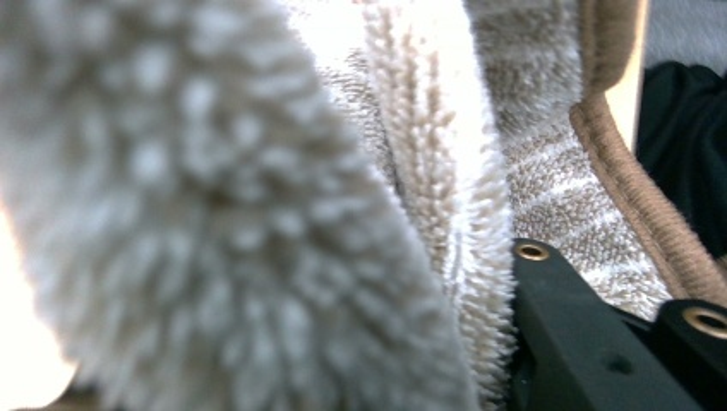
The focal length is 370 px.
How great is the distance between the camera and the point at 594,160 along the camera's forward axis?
0.514 feet

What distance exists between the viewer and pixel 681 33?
1.051 feet

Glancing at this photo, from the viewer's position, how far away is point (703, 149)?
0.292 metres

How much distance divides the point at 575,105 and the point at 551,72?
0.063 ft

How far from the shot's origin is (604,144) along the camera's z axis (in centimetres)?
15.6

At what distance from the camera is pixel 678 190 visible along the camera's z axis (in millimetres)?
304

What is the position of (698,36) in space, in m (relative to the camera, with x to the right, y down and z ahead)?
(0.289, -0.146, 0.320)

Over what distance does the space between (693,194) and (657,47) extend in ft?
0.436

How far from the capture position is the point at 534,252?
3.28 inches

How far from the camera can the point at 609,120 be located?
0.158 meters

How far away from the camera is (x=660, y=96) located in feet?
1.037

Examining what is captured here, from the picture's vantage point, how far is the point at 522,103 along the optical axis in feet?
0.526

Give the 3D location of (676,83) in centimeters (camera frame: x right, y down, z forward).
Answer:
(26.7, -10.5, 31.6)

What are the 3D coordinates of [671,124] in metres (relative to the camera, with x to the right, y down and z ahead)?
(0.259, -0.069, 0.311)
